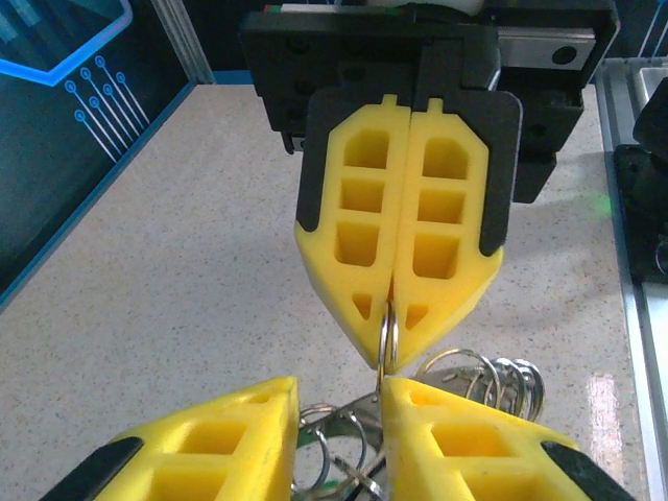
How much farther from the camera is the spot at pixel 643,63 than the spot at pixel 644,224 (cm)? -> approx. 17.9 centimeters
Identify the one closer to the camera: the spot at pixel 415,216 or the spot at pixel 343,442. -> the spot at pixel 415,216
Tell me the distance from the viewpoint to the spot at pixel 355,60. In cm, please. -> approx. 11.1 centimeters
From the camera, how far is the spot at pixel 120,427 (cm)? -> approx. 39.5 centimeters
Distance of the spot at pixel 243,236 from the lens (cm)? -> approx. 52.7 centimeters
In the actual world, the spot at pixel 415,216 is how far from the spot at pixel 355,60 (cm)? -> approx. 4.9 centimeters
